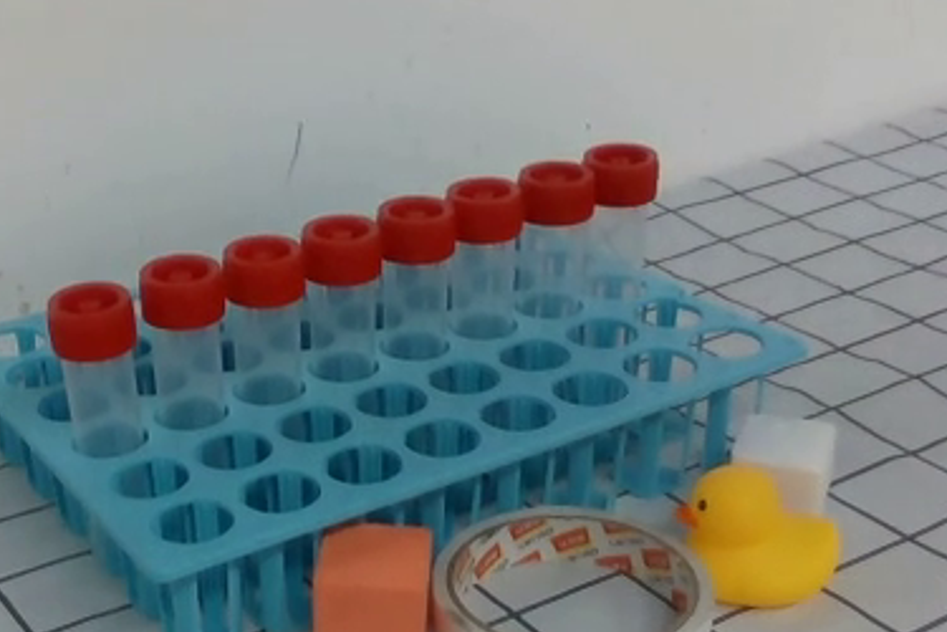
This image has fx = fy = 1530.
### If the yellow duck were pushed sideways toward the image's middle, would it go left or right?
left

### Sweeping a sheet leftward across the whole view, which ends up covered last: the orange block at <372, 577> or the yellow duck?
the orange block

